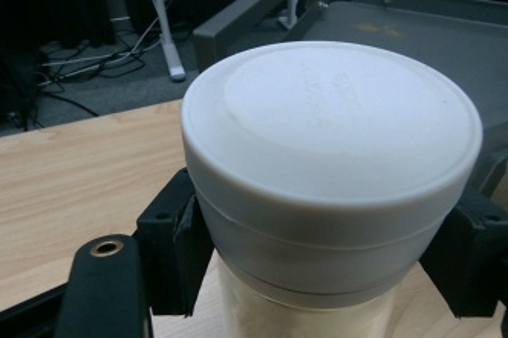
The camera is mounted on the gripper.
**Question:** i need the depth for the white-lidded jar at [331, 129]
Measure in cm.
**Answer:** 6.6 cm

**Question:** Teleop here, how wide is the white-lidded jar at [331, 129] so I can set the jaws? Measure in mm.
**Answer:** 53 mm

